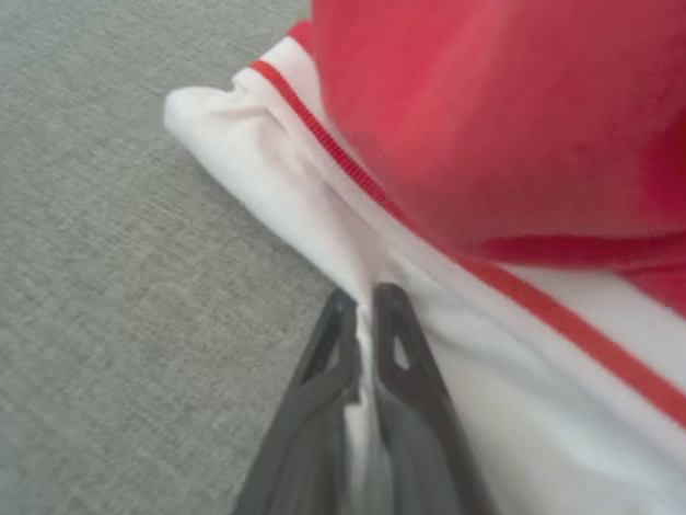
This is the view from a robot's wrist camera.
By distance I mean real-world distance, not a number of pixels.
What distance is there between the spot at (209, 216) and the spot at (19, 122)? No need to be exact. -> approximately 6 cm
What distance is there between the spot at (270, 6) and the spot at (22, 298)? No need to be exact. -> approximately 11 cm
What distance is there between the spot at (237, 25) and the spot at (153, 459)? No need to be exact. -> approximately 13 cm
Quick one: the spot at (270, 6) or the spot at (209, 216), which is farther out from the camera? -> the spot at (270, 6)
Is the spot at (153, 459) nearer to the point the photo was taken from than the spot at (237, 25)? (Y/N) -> Y
